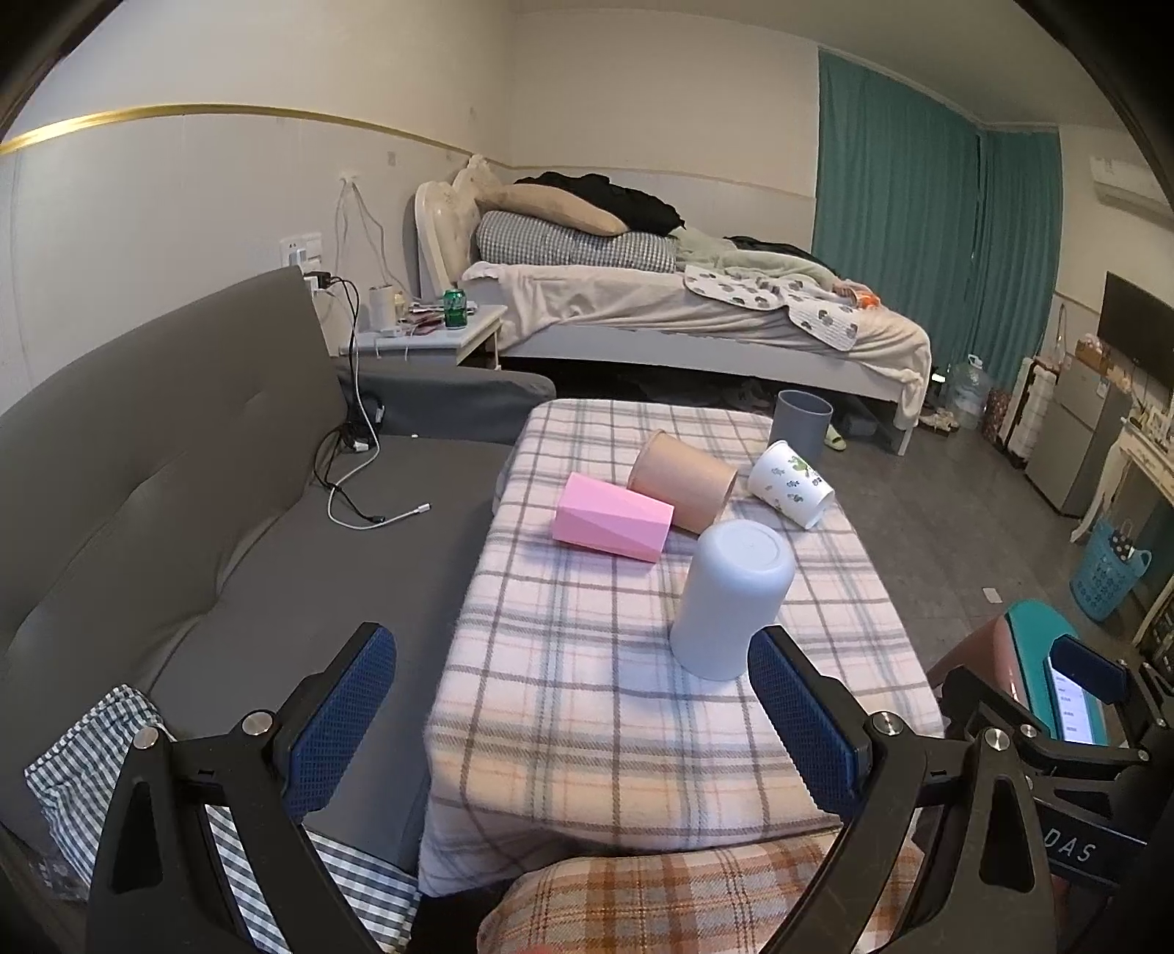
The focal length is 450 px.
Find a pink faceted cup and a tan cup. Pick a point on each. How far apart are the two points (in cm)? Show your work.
Pink faceted cup: pixel (613, 516), depth ≈ 38.0 cm
Tan cup: pixel (683, 481), depth ≈ 39.9 cm
Difference across the image ≈ 7.3 cm
Depth difference = 39.9 - 38.0 = 1.9 cm
Total distance = √(difference across the image² + depth difference²) = √(7.3² + 1.9²) = 7.5 cm
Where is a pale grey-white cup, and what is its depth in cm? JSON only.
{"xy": [731, 599], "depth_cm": 25.9}
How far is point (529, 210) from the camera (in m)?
1.613
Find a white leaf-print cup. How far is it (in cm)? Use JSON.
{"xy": [790, 485], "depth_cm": 42.9}
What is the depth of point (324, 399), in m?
0.891
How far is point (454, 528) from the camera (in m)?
0.749
